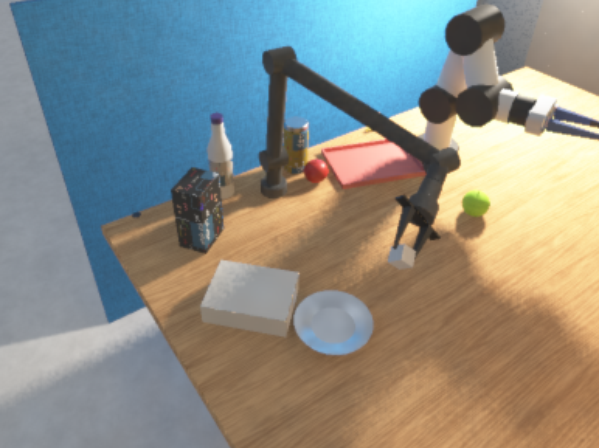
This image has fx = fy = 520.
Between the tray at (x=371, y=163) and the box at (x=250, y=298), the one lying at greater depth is the tray.
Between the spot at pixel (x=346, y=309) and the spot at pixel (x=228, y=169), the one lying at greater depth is the spot at pixel (x=228, y=169).
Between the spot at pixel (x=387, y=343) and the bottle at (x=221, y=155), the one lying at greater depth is the bottle at (x=221, y=155).
